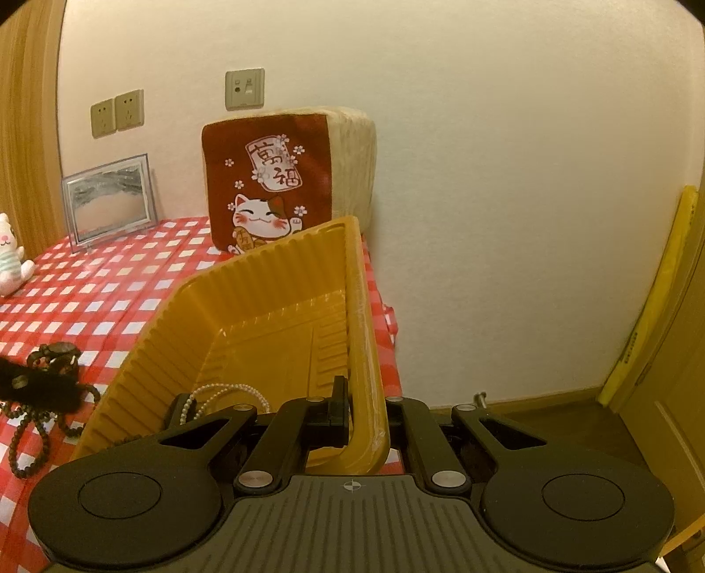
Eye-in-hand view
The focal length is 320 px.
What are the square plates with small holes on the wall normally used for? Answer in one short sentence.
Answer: They are normally used for plugging in electrical devices.
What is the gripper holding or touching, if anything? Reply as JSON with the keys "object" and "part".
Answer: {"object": "yellow plastic tray", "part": "rim"}
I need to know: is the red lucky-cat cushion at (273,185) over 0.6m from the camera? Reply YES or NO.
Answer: NO
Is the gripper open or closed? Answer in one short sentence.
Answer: The gripper is mostly closed, with its jaws close together.
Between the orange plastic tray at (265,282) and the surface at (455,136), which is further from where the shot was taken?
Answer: the surface at (455,136)
